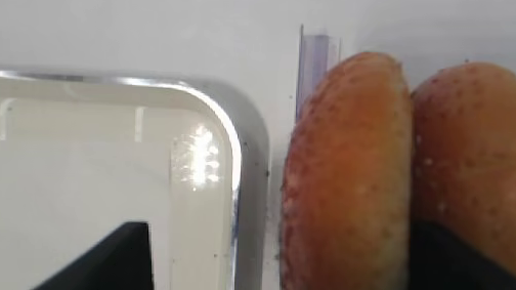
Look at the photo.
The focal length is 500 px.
To line up with the white tray seen at x=224, y=125, the gripper must shift left.
Viewed through the wrist-mounted camera, the white tray seen at x=224, y=125 is displaced vertically from the gripper's boresight by 0.008 m up.
Along where the gripper points, the separation between its tips and the white tray seen at x=224, y=125 is 0.074 m.
